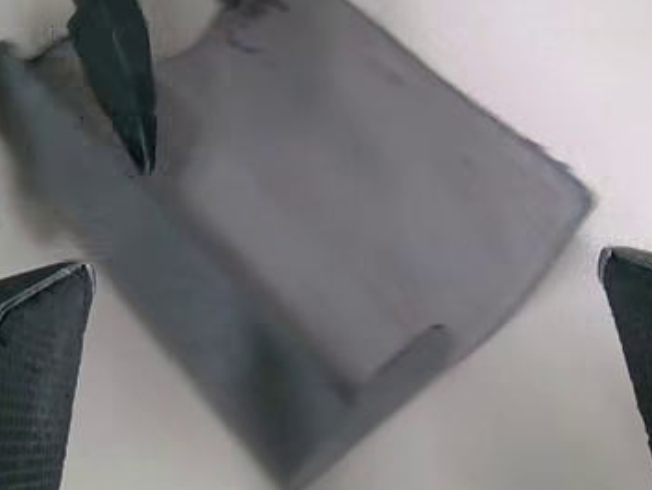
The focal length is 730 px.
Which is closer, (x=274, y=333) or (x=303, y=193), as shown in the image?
(x=274, y=333)

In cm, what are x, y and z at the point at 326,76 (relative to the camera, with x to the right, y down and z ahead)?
(0.0, -5.7, 24.9)

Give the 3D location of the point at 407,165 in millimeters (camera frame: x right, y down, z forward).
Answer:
(26, -26, 237)

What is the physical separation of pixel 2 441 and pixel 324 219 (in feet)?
0.524

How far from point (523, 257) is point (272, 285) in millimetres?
76

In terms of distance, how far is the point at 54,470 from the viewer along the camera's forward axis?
0.085 m

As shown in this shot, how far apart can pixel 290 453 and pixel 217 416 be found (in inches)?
1.01

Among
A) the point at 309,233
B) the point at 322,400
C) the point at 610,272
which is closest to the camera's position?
the point at 610,272

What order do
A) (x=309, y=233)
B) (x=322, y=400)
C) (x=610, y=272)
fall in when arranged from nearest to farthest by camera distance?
(x=610, y=272)
(x=322, y=400)
(x=309, y=233)

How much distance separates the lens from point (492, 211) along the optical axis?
231 millimetres

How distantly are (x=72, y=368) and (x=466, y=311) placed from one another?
0.458ft

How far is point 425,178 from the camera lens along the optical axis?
0.773 feet

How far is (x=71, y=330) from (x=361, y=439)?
0.109 metres

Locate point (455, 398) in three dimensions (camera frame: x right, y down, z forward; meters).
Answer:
(0.034, 0.041, 0.196)

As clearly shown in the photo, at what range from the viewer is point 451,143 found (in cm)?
24.0

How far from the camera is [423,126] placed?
0.797ft

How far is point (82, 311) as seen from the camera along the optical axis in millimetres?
97

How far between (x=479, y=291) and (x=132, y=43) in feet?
0.401

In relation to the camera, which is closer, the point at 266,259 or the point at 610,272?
the point at 610,272

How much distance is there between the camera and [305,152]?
0.772ft

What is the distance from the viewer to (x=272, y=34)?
0.254m

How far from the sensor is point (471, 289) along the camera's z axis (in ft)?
0.710
